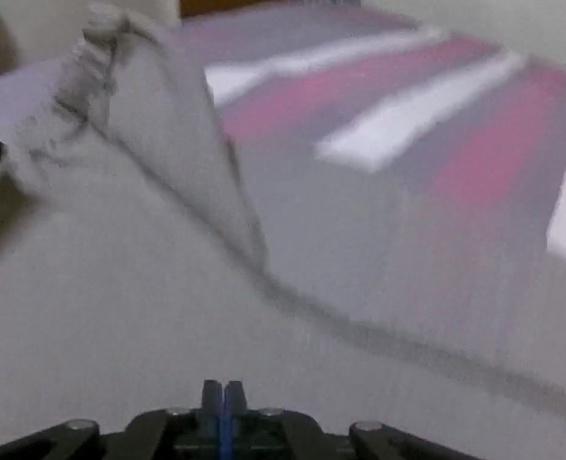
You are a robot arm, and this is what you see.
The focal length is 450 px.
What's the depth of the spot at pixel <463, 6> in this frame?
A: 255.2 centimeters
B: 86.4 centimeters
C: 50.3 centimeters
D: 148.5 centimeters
D: 148.5 centimeters

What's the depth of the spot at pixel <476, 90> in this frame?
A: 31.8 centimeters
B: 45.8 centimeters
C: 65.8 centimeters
C: 65.8 centimeters

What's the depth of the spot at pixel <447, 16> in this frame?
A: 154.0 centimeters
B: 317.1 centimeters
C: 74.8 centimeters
A: 154.0 centimeters

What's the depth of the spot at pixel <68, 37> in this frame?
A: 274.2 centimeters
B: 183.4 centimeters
B: 183.4 centimeters

